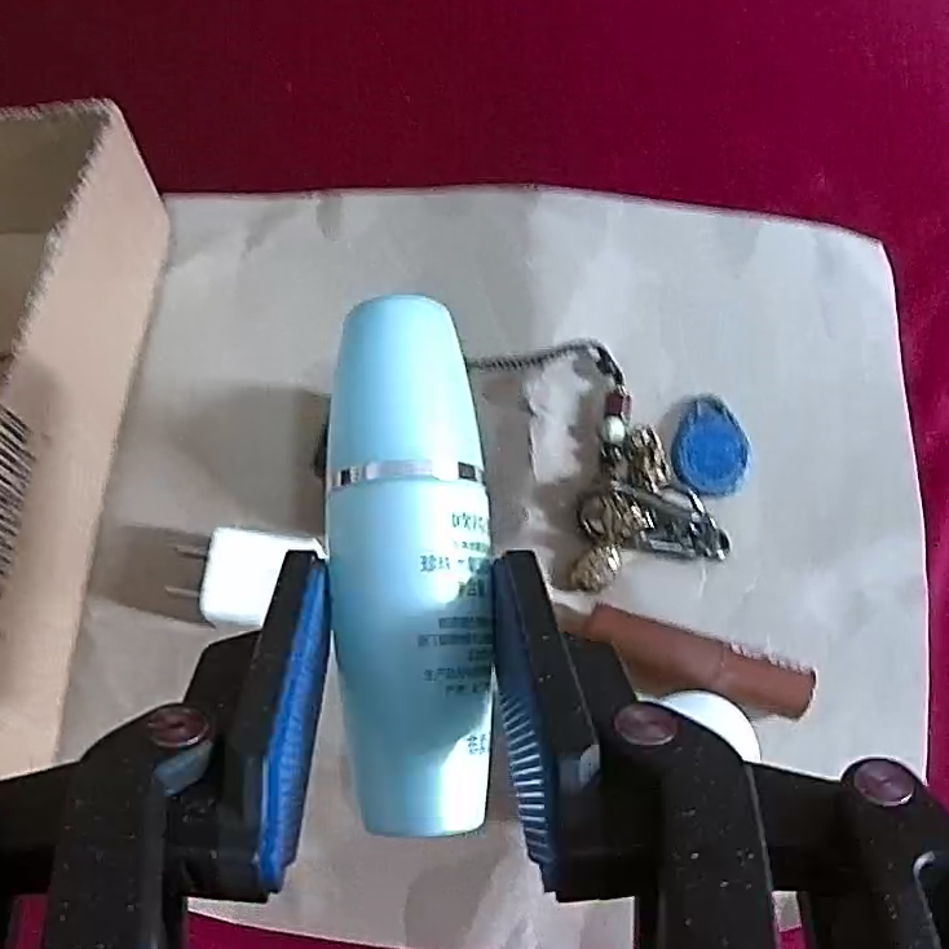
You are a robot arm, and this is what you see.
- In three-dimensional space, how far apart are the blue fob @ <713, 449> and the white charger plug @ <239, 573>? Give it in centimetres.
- 14.8 cm
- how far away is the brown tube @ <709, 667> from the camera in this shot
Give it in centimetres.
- 20.1 cm
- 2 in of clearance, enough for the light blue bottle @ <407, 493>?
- yes
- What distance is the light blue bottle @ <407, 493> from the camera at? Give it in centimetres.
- 11.5 cm
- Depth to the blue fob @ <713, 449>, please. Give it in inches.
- 9.4 in
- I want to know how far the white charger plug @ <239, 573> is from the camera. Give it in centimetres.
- 20.8 cm
